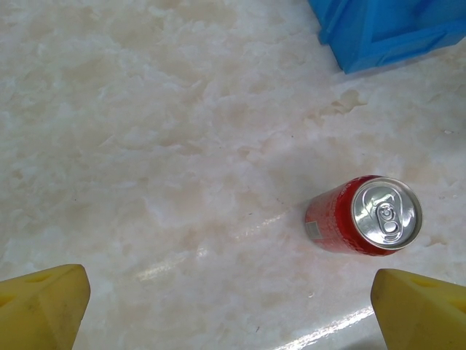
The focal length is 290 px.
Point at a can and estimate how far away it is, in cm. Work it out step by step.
Position in the image: (369, 215)
Edge pixels: (360, 252), (367, 175)
Apparent span = sqrt((367 - 360)^2 + (252 - 175)^2) = 77 px
Physical span: about 6.0 cm
Depth = focal length * physical span / apparent span = 290 * 6.0 / 77 = 22.6 cm
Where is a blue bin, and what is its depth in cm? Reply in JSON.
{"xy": [368, 33], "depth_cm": 29.3}
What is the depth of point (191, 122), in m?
0.349
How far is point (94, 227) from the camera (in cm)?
31.8
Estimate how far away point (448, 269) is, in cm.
31.6
